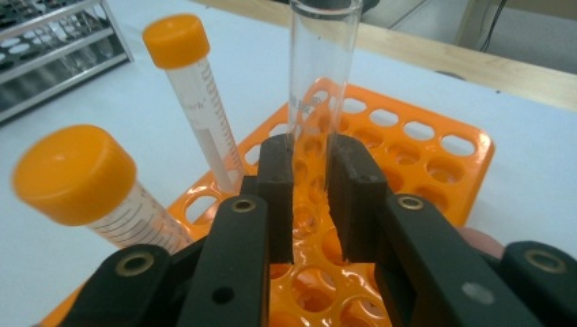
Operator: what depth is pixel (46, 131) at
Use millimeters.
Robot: Around 276 millimeters.
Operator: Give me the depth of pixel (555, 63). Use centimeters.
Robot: Around 143 centimeters.
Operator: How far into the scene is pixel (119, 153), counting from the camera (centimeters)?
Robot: Around 7 centimeters.
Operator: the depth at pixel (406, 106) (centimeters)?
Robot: Around 19 centimeters.
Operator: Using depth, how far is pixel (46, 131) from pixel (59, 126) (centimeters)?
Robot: Around 1 centimeter.
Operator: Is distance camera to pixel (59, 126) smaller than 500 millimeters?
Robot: Yes.
